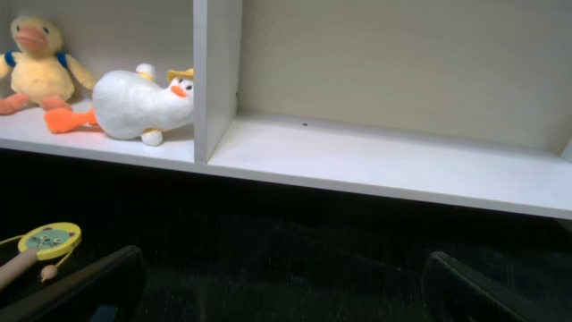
Prompt: To bring the yellow plush duck at pixel (42,66) horizontally closer to the white plush duck at pixel (139,110), is moving it leftward in the image the wrong way?
Response: yes

Prompt: Would a line sliding down from the top of the photo reach the white plush duck at pixel (139,110) before the rattle?
Response: yes

Prompt: If the arm reached for the image centre instead of the rattle, which way would it need to shift to reach the rattle, right or left?
Response: left

Prompt: Which side of the gripper, right or left, faces toward the rattle in the camera image?
Response: left

Prompt: Compared with panning right, does panning the camera left carry more or less chance of the white plush duck at pixel (139,110) blocking the middle of the view?
Response: more

Prompt: Does the yellow plush duck at pixel (42,66) lie within pixel columns width / 2 to width?
Response: no

